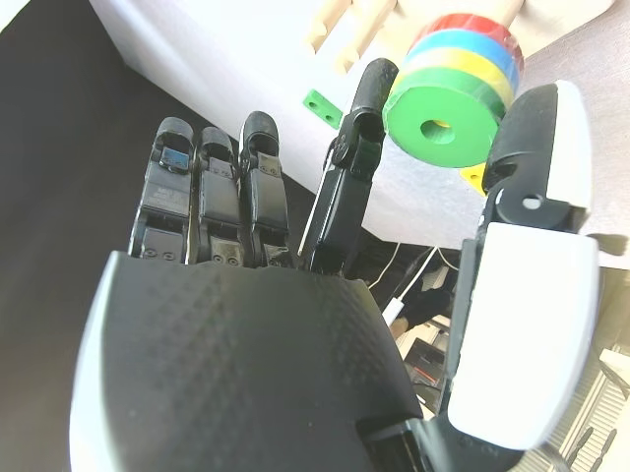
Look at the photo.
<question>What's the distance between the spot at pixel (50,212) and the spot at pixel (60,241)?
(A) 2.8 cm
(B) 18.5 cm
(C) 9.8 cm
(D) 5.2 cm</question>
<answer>(D) 5.2 cm</answer>
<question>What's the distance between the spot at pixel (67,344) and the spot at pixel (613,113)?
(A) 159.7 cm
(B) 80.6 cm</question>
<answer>(B) 80.6 cm</answer>
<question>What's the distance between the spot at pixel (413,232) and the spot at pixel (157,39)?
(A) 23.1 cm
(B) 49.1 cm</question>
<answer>(B) 49.1 cm</answer>
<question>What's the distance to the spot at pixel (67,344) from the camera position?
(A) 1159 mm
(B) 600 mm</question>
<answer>(B) 600 mm</answer>
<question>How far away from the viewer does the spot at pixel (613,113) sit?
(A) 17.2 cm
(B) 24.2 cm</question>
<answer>(A) 17.2 cm</answer>
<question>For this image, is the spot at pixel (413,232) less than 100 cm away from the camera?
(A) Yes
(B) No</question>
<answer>(A) Yes</answer>
